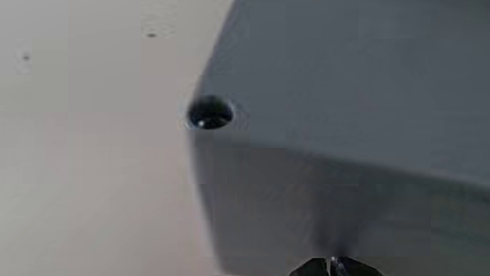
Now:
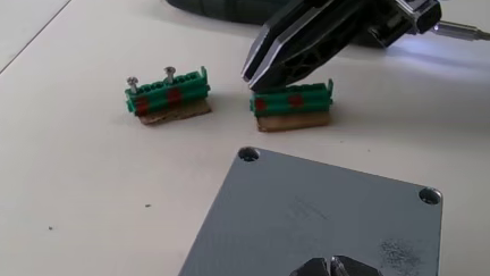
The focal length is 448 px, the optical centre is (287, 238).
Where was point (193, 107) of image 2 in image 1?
out of view
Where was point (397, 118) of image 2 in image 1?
out of view
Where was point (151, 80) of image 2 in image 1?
out of view
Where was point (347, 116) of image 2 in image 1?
out of view
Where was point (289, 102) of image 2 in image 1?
out of view
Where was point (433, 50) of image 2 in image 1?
out of view
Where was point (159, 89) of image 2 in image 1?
out of view
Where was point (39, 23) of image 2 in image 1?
out of view
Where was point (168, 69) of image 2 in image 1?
out of view
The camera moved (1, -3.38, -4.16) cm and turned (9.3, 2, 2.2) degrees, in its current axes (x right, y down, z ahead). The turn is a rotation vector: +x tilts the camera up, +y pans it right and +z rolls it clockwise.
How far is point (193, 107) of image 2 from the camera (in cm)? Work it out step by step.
In image 1: out of view, so can't triangulate
Depth ≈ 26.7 cm
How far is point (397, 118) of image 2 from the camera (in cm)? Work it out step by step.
In image 1: out of view, so can't triangulate
Depth ≈ 27.3 cm
